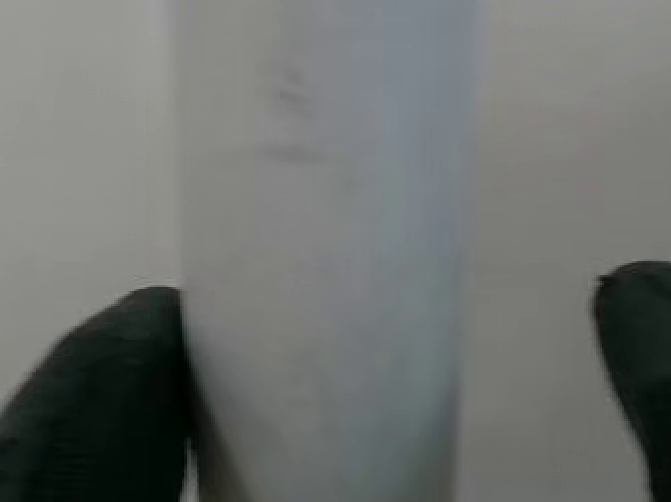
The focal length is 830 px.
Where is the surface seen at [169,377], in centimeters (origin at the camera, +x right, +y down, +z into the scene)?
(-1.7, 1.3, 8.4)

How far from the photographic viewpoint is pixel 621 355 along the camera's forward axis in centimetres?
8.8

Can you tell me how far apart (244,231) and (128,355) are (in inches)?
0.64

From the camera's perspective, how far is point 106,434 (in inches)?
2.76

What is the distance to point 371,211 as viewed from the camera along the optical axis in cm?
7.5

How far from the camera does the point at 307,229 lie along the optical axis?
0.07m

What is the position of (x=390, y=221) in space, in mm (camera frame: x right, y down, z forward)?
(5, -3, 76)

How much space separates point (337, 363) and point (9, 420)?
2.9cm

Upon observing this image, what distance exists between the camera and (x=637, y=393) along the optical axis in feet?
0.27

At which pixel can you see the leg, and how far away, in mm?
(315, 211), 74 mm

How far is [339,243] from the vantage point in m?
0.07

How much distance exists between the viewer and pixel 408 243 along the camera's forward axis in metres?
0.08

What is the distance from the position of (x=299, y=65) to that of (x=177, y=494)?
0.144 feet

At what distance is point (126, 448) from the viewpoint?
0.235 feet

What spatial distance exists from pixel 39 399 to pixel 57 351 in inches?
0.42
